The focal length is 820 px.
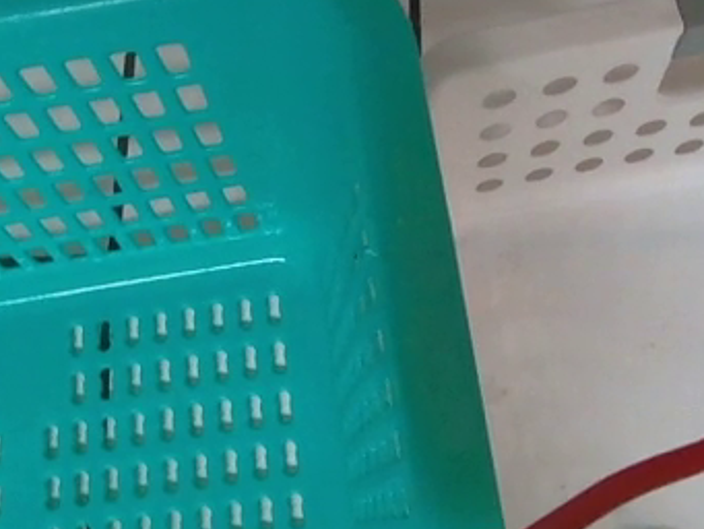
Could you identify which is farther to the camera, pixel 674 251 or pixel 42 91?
pixel 674 251

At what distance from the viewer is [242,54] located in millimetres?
186

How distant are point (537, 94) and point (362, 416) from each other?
8.7 centimetres

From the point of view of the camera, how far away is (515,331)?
0.241 m

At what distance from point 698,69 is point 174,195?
0.142 m

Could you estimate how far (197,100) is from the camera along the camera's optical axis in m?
0.202

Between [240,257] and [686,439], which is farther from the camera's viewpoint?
[240,257]

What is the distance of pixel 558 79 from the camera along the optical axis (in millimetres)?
190

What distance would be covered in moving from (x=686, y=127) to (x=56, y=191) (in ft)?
0.562

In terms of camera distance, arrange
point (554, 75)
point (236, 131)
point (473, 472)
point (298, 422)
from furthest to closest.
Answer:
point (298, 422) > point (236, 131) > point (554, 75) > point (473, 472)

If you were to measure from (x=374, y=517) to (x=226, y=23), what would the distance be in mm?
115

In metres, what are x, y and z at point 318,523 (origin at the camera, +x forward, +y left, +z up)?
(0.228, 0.009, -0.073)

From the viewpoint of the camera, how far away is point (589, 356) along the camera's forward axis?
9.33 inches

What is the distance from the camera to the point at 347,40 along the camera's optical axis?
0.162m

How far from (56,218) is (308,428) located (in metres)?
0.095

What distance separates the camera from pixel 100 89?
0.189 m

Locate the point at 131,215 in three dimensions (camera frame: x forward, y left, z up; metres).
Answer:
(0.243, 0.065, 0.014)

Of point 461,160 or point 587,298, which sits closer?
point 461,160

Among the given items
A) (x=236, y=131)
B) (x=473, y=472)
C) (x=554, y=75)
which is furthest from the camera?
(x=236, y=131)

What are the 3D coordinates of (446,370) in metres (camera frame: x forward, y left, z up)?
(0.141, -0.017, -0.018)

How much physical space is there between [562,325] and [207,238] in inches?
4.32

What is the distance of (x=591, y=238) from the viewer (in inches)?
9.67

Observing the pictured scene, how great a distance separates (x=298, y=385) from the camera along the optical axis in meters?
0.241
